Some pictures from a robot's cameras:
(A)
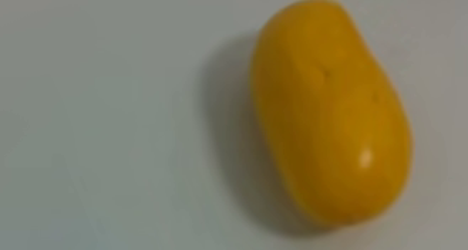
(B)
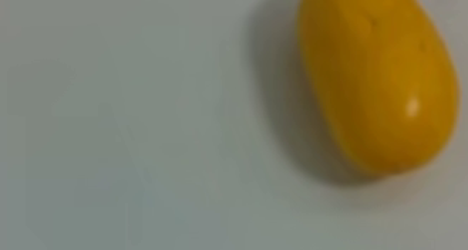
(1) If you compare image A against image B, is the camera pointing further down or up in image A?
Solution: up
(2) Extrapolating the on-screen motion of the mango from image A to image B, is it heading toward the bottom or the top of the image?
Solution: the top
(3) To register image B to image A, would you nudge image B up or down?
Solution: down
